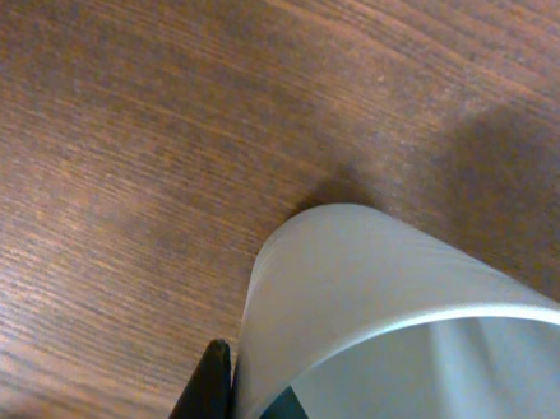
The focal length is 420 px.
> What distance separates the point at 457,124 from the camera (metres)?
About 0.153 m.
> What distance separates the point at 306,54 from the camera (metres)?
About 0.140 m.
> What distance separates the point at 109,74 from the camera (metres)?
About 0.130 m.
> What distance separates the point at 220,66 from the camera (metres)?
About 0.136 m.
